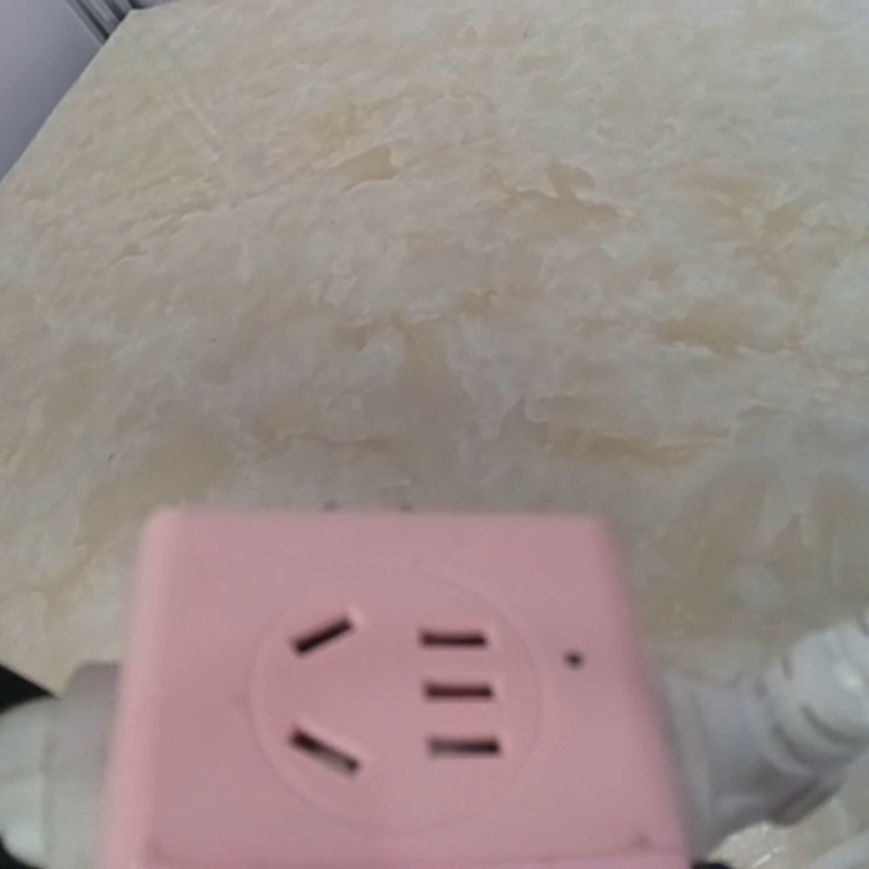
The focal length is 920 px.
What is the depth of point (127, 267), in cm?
50.3
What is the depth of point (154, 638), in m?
0.10
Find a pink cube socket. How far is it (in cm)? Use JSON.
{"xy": [353, 688], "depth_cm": 9.2}
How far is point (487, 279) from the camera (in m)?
0.38
